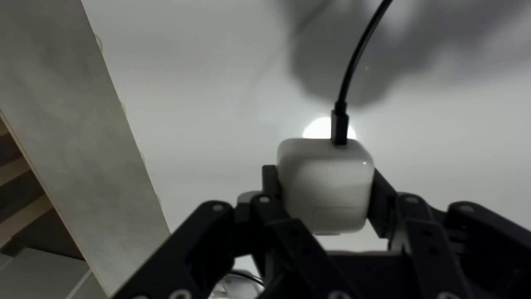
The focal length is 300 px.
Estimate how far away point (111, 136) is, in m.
1.315
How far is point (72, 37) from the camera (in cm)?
111.3
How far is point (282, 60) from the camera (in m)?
0.200
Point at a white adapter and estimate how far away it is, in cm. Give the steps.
Pixel: (327, 174)
Edge pixels: (323, 235), (326, 139)
Size in pixels = √((326 - 323)² + (235 - 139)²) = 96 px
Physical size ≈ 4.7 cm
Depth = focal length · physical size / size in pixels = 300 · 4.7 / 96 = 14.7 cm
